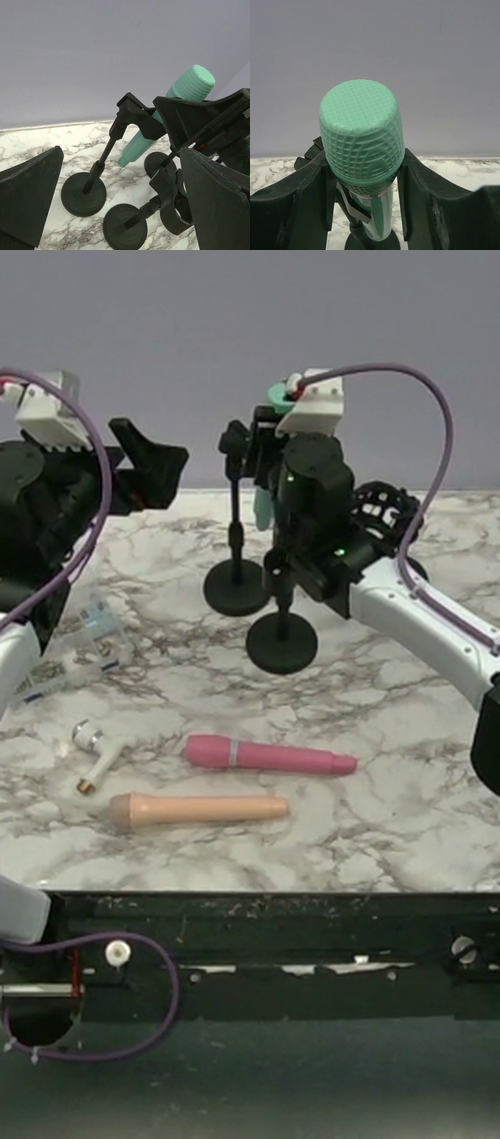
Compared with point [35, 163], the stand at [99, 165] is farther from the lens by 28.8 centimetres.
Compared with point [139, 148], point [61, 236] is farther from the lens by 8.6 centimetres.
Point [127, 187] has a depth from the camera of 55.6 centimetres.
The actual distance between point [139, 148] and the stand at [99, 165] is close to 10.1 centimetres.
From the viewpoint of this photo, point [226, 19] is 56.0 centimetres away.
